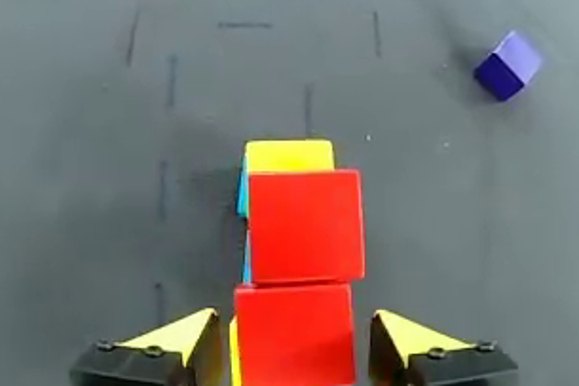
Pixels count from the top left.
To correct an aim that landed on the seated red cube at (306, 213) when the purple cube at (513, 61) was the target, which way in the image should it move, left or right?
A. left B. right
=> B. right
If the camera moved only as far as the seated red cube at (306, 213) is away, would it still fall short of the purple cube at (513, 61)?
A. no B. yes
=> B. yes
